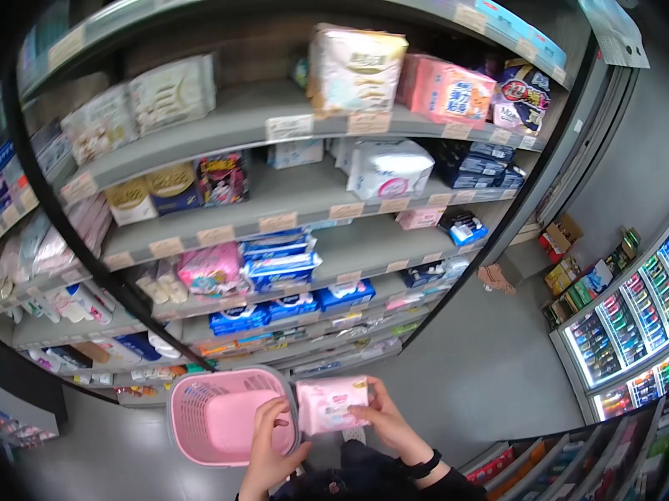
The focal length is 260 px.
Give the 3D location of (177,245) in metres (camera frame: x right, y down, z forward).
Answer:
(-0.239, -0.011, 0.338)

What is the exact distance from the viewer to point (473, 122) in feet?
1.06

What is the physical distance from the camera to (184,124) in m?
0.29

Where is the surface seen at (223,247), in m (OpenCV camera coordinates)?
(-0.211, -0.008, 0.459)

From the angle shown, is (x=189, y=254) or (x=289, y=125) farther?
(x=189, y=254)

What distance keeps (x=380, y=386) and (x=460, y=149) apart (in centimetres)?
46.0

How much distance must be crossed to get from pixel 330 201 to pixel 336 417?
0.34 metres

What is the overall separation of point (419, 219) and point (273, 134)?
0.47 metres

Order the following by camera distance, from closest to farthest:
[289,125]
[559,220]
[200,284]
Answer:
[289,125] < [200,284] < [559,220]

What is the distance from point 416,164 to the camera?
1.199ft

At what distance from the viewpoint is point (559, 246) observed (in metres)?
1.62

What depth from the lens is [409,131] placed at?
42.0 centimetres

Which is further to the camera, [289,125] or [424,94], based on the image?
[424,94]

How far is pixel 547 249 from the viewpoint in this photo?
180.3 cm

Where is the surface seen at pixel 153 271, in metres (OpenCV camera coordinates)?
(-0.377, 0.038, 0.437)

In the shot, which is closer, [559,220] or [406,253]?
[406,253]

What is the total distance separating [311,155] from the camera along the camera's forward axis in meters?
0.46

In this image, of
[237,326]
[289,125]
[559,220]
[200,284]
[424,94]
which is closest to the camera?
[289,125]

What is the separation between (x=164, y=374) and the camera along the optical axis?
74.3 cm

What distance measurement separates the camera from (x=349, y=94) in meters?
0.25

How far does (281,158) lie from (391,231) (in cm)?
35.3

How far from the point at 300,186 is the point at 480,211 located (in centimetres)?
54.0

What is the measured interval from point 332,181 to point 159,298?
1.443 feet
